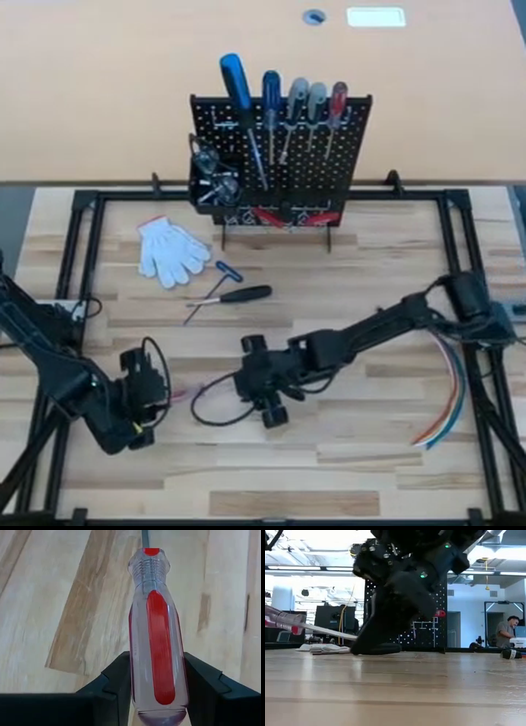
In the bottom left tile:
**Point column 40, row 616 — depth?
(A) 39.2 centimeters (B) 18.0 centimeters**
B

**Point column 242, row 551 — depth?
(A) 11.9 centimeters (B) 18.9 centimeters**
B

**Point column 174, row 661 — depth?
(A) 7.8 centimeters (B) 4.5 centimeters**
A

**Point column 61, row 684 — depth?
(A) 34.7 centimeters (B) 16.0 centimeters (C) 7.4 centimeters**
B

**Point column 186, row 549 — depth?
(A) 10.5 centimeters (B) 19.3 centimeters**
B

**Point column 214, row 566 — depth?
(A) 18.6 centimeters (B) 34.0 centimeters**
A

